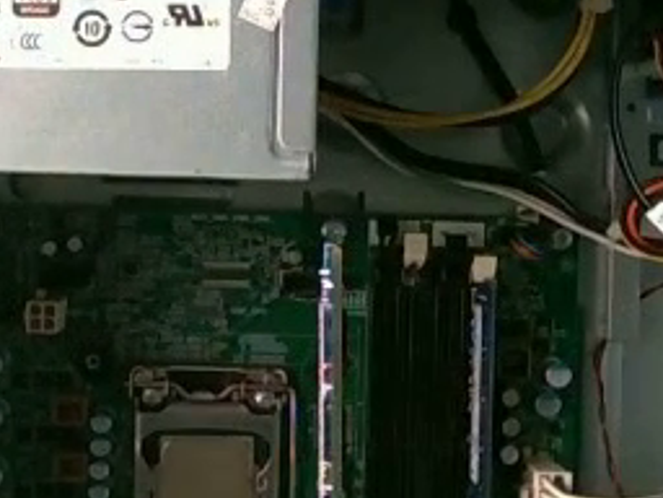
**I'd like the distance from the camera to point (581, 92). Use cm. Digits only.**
34

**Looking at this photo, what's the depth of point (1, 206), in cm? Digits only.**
32

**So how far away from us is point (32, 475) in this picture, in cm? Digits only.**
33

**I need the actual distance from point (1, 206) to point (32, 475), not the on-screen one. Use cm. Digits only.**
9

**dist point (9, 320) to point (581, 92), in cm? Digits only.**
20

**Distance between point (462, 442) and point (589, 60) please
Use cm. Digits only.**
13

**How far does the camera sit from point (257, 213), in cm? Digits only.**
33

